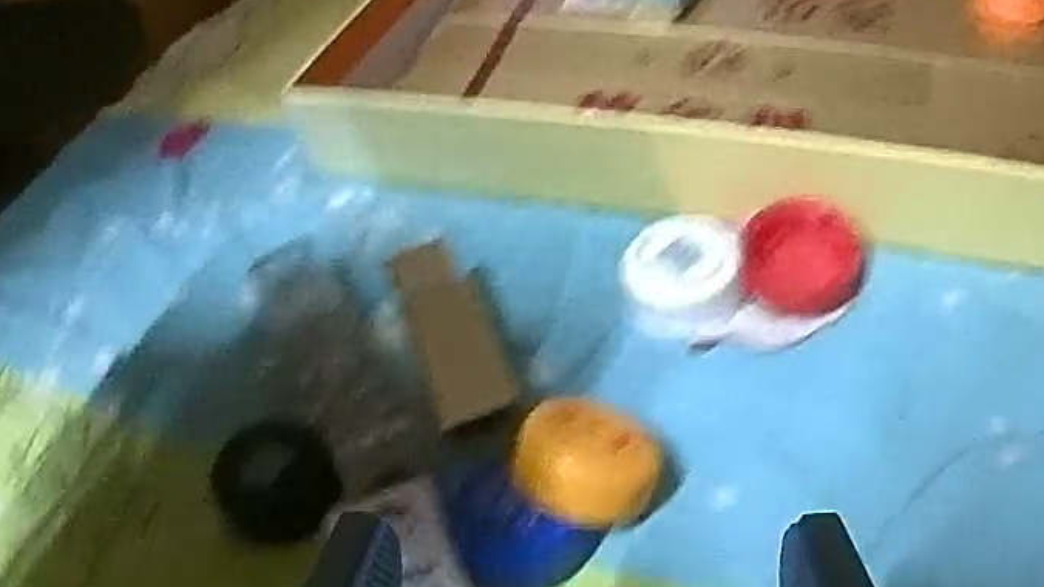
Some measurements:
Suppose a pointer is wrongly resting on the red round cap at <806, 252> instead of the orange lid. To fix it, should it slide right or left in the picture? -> Left
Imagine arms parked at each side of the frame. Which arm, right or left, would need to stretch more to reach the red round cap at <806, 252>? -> Left
